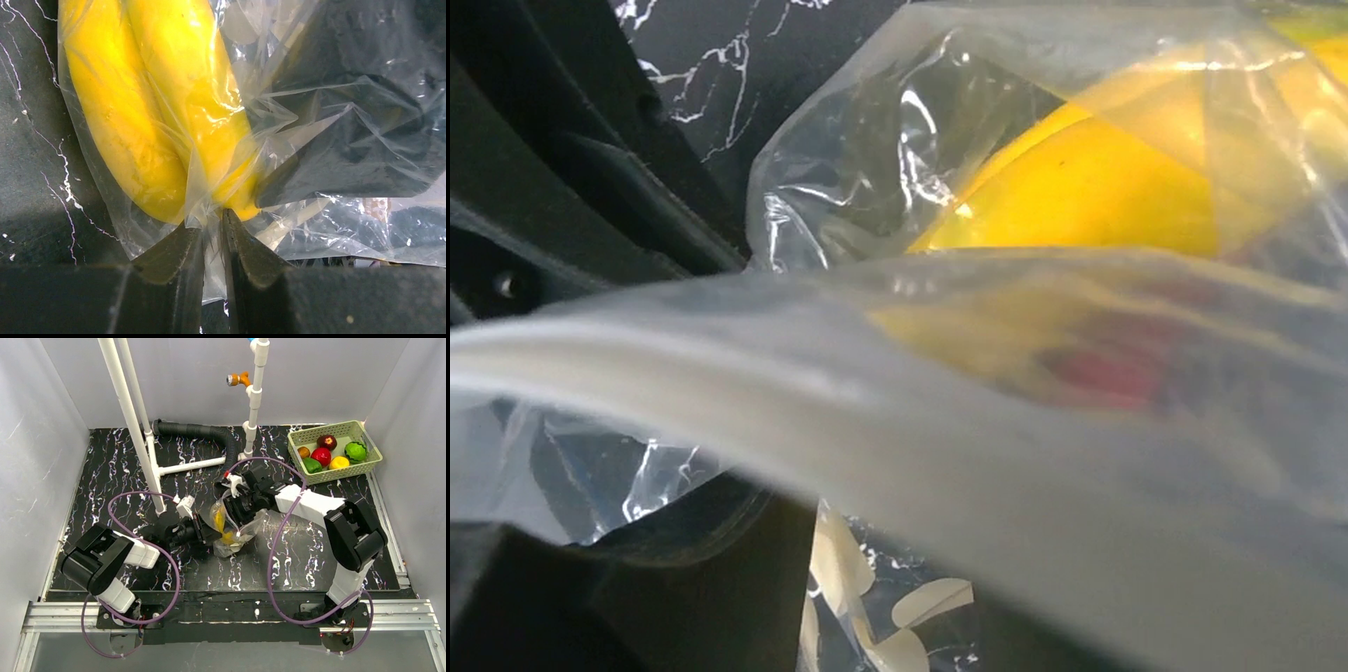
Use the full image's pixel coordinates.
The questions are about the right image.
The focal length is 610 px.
the banana at column 1143, row 173 axial distance ahead of gripper: 0.036 metres.
the banana at column 1143, row 173 L/R of the gripper: Right.
